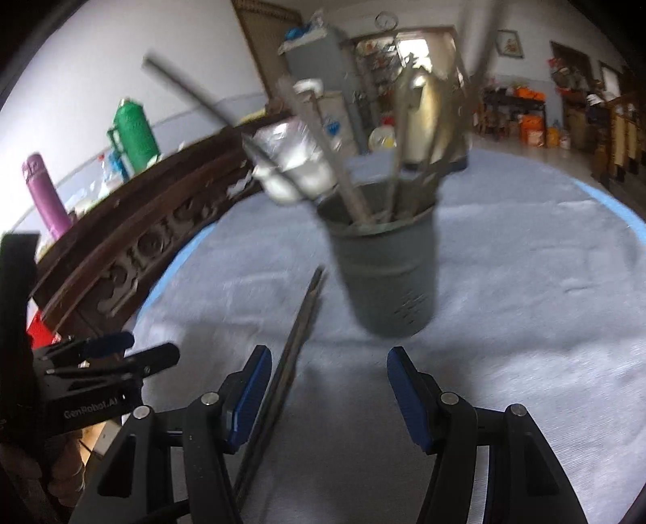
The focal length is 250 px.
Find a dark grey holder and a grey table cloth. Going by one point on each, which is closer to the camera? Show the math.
Dark grey holder: pixel (386, 264), depth ≈ 13.5 cm
Grey table cloth: pixel (519, 211), depth ≈ 25.3 cm
Comparison: 13.5 < 25.3
Closer to the camera: dark grey holder
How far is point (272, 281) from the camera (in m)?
0.284
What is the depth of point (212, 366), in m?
0.210
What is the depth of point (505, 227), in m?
0.237
